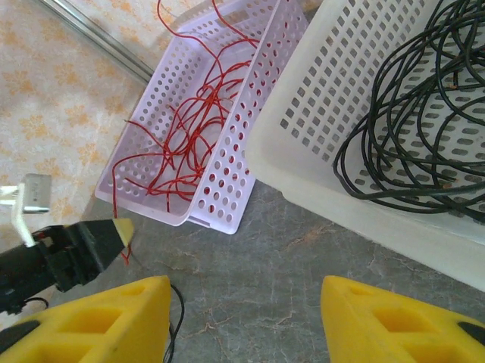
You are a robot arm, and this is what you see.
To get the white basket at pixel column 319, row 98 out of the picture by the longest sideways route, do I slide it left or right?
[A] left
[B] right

A

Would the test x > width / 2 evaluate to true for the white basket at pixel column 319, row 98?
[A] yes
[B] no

A

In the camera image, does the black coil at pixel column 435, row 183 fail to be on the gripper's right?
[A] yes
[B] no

B

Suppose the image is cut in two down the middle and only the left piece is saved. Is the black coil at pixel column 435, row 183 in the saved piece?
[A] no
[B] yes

A

